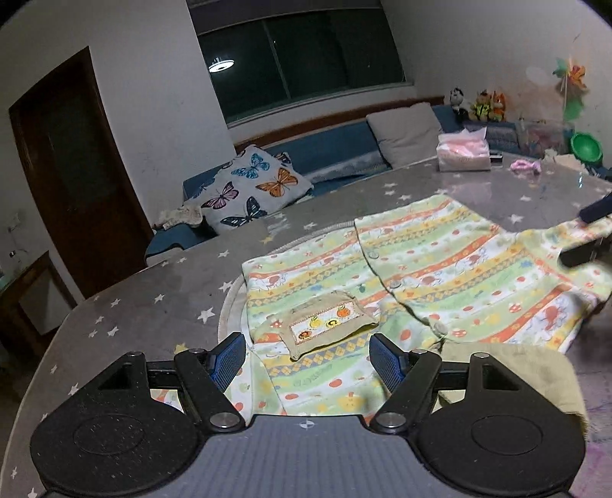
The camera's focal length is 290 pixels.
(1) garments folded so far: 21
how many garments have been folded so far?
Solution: 21 garments have been folded so far.
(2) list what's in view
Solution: There's a patterned garment on a star-print table, a blue sofa with pillows, some small toys, a tissue pack, a door, a window and the black gripper.
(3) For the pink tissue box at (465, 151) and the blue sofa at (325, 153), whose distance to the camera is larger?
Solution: blue sofa
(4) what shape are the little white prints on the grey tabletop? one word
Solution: Star
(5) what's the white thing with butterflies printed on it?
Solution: It's a pillow.
